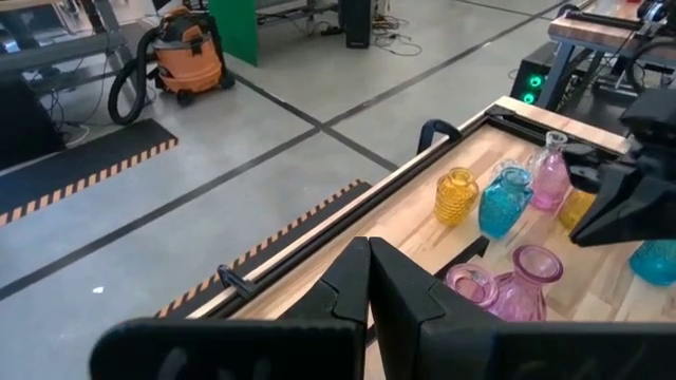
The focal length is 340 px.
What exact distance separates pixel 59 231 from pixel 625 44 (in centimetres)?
282.5

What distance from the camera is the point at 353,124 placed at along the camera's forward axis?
2.56m

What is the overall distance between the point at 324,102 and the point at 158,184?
140.8 cm

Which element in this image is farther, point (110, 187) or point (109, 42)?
point (109, 42)

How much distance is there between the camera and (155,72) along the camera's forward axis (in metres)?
2.77

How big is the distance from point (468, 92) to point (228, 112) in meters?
2.02

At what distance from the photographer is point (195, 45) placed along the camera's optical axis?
8.607 feet

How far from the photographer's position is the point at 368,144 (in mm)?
2366

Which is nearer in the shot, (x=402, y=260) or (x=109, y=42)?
(x=402, y=260)

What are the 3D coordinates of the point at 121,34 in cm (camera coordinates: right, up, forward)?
(-161.3, 117.2, 250.1)

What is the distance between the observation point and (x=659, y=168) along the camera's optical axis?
0.946 feet

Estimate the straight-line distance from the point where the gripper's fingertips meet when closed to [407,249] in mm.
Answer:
513

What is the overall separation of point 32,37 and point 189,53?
100.9 cm

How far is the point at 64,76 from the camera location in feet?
8.32

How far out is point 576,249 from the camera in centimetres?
60.1

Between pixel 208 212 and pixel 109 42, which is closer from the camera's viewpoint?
pixel 208 212

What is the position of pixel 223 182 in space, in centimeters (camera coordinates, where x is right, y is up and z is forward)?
(-70.7, 6.4, 206.9)

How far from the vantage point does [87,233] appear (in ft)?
5.82

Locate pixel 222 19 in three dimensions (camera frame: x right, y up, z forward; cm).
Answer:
(-113.4, 166.8, 326.9)

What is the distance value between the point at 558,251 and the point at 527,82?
195.5 cm

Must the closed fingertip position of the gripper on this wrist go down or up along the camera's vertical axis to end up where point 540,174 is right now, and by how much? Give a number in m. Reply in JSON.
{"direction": "up", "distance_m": 0.054}

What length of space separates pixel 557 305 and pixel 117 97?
3.07 metres

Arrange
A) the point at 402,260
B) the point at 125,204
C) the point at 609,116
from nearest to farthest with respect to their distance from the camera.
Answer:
the point at 402,260
the point at 125,204
the point at 609,116

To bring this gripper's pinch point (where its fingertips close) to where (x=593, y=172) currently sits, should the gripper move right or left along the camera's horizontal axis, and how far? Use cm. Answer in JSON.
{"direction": "right", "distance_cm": 25.2}

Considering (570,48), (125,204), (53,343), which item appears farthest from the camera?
(125,204)

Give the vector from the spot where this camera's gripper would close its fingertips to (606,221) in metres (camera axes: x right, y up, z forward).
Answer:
(0.215, -0.005, 0.177)

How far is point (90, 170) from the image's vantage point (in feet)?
7.07
